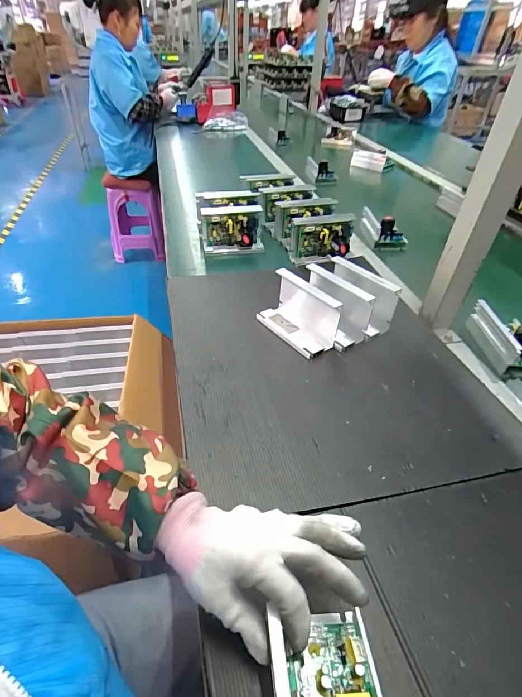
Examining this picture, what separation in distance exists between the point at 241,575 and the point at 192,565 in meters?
0.037

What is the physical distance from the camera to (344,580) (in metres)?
0.262

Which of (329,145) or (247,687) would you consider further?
(329,145)

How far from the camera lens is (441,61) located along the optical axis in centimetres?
188.4

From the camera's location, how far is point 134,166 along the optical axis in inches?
79.51

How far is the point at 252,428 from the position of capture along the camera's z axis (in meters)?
0.449

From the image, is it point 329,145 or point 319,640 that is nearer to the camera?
point 319,640

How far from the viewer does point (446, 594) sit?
1.045 ft

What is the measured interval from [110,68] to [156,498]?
2.231 meters

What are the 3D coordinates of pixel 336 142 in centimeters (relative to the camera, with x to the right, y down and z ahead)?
(30.7, -85.0, 168.5)

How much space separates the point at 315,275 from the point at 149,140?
1748 millimetres

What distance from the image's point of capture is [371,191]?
148.6 cm

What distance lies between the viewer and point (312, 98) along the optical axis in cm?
210.8

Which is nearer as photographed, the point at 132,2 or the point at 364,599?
the point at 364,599

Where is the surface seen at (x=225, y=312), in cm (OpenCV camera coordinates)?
(-6.3, -5.9, 64.4)

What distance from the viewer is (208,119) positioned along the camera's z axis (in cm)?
180.6

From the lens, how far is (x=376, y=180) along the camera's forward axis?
1452 millimetres

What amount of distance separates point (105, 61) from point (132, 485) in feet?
7.454

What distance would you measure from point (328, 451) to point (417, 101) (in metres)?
2.028

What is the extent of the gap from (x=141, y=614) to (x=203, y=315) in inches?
17.73

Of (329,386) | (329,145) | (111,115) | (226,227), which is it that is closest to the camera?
(329,386)

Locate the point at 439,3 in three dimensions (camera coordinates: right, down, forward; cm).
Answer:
(78.6, -152.8, 190.6)

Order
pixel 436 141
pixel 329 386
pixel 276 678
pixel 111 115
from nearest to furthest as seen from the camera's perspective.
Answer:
pixel 276 678
pixel 329 386
pixel 111 115
pixel 436 141
